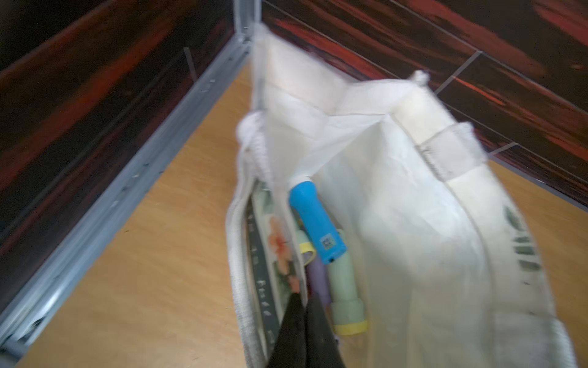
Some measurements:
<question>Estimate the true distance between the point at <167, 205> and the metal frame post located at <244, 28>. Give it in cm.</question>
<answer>They're about 41.0 cm apart.</answer>
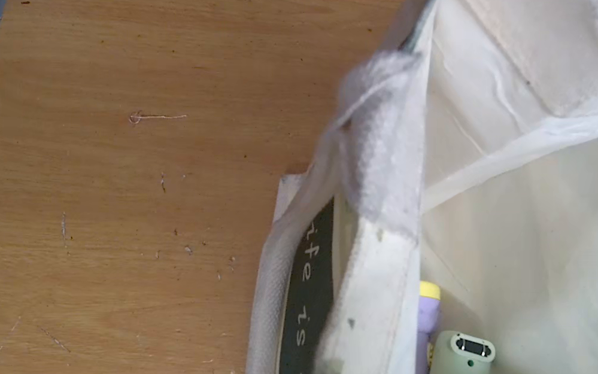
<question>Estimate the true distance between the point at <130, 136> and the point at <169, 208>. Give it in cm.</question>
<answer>They're about 7.5 cm apart.</answer>
